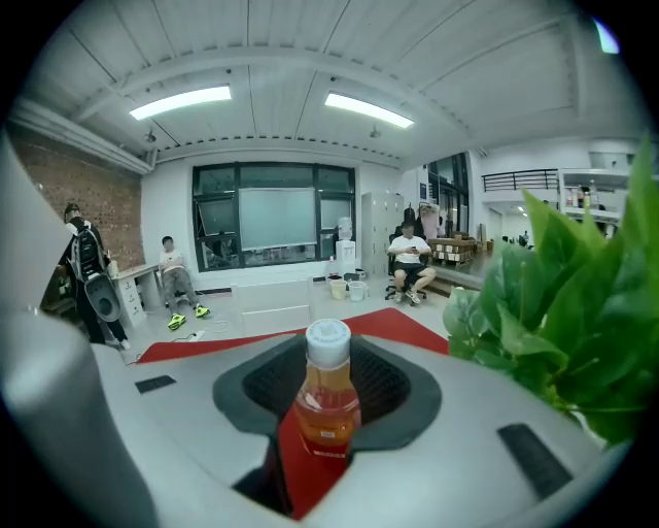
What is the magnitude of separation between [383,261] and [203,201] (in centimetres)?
394.8

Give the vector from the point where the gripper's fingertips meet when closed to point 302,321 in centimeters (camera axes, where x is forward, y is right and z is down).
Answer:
(60.1, -12.4, 23.5)

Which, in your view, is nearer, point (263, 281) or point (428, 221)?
point (263, 281)

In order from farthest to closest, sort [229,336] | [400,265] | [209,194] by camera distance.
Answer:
1. [209,194]
2. [400,265]
3. [229,336]

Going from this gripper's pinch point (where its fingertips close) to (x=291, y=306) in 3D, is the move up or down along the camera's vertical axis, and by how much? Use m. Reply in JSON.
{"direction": "down", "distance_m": 0.161}

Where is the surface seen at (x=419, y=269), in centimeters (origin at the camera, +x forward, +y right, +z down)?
(201.6, 127.2, 12.3)

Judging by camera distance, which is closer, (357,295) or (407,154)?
(357,295)

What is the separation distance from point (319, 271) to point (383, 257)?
140.8cm

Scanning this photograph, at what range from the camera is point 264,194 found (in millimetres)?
2933

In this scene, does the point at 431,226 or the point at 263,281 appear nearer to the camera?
the point at 263,281

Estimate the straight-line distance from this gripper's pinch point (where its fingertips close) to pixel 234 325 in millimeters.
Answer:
2079

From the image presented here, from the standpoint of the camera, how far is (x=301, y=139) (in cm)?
253.9

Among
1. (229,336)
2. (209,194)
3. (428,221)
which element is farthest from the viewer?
(428,221)

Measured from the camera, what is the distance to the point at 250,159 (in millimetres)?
2589

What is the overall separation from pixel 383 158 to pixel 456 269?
2992 millimetres

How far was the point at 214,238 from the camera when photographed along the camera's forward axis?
271.4 cm

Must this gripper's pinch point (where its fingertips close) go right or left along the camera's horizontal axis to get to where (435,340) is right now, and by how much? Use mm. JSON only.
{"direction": "right", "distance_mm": 283}

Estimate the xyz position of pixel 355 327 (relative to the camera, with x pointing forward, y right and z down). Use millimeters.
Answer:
(434, 77, 196)

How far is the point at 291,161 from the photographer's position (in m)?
2.923

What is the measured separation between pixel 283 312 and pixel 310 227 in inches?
112.31

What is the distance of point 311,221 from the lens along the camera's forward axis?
3339 mm

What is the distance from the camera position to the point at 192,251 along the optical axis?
7.996 feet

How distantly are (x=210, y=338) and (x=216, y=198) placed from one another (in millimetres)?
2622

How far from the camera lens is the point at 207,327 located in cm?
154.2

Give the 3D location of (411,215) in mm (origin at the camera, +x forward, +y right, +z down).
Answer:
(3248, 1874, -1056)

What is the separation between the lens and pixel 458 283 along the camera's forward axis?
2368mm

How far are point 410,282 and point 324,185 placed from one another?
2690 millimetres
